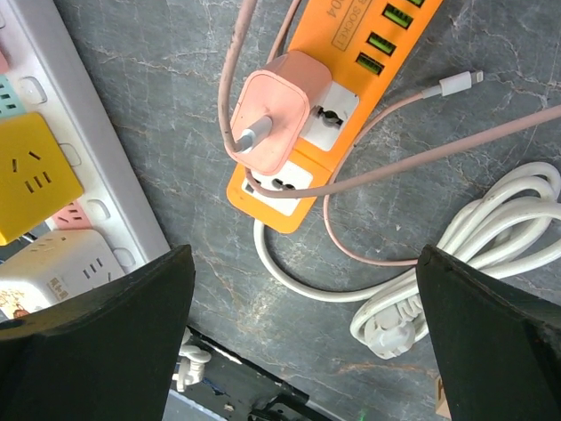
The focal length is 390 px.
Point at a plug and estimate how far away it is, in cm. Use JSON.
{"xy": [284, 92], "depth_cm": 14.3}
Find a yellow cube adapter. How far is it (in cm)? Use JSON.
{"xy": [5, 182], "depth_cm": 20.7}
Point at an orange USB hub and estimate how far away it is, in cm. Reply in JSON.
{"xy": [359, 31], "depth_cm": 16.4}
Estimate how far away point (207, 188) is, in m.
0.271
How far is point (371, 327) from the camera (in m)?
0.259
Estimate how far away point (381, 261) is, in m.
0.265
